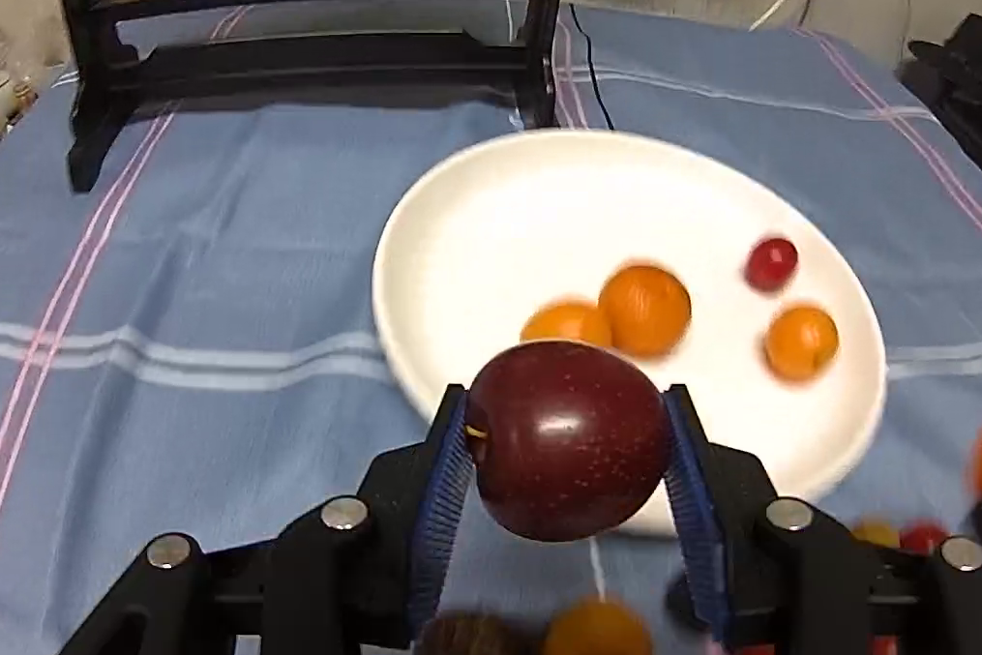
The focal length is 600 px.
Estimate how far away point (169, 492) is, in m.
0.189
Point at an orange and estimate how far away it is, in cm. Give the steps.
Pixel: (645, 306)
Endpoints: (644, 263), (644, 356)
Size in pixels = 356 - 263 = 93 px
True size: about 4.2 cm
Distance = focal length * true size / size in pixels = 600 * 4.2 / 93 = 27.1 cm
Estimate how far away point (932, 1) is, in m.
1.111
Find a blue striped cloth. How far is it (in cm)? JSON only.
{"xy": [80, 376], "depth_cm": 21.1}
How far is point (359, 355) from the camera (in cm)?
25.2
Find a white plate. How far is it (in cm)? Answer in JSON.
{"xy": [516, 223], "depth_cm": 33.1}
